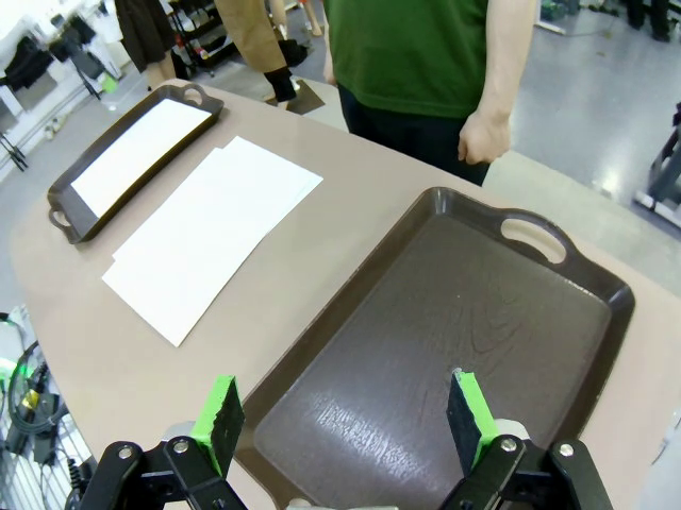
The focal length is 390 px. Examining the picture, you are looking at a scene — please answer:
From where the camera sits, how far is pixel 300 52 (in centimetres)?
237.5

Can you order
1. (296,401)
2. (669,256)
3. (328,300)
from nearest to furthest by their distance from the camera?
(296,401)
(328,300)
(669,256)

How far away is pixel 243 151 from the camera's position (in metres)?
0.612

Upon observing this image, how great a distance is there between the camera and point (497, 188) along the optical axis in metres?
1.618

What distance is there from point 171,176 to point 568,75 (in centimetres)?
255.2

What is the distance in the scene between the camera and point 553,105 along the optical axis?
6.146 feet

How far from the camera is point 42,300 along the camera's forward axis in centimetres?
53.8

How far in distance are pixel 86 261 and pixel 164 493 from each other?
2.010 ft

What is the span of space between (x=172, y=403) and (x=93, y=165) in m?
0.610

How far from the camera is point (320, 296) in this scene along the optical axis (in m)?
0.441

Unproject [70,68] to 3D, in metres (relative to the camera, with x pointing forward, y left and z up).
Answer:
(2.952, 2.919, 2.139)

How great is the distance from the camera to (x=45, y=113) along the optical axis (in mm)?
3032

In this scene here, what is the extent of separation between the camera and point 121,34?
5.155 ft

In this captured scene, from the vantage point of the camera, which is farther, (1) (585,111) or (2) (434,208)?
(1) (585,111)

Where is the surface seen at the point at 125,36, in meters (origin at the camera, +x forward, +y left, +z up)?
(1.565, 1.181, 1.254)

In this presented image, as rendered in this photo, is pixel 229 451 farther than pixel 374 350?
No

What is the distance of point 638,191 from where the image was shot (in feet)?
4.912

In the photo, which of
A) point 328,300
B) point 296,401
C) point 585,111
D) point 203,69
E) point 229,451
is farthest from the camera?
point 203,69

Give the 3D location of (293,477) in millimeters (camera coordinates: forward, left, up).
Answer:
(335, 49, -205)

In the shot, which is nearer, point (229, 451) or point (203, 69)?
point (229, 451)

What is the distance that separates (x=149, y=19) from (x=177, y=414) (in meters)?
2.127

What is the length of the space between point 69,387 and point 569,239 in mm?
687

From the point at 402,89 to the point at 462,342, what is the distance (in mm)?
458
